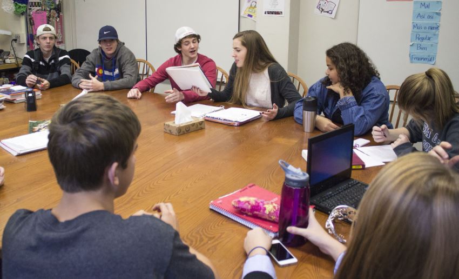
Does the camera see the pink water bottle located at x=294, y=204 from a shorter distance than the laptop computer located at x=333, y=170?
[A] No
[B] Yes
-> B
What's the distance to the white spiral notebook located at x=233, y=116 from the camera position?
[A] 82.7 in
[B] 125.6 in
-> B
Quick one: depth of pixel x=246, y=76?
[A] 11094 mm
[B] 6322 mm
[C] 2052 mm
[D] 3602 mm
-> D
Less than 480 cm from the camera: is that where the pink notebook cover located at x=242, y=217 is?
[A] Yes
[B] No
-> A
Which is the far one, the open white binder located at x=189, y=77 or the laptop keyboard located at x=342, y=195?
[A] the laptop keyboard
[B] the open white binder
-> B
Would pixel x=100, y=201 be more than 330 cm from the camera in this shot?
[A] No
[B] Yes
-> A
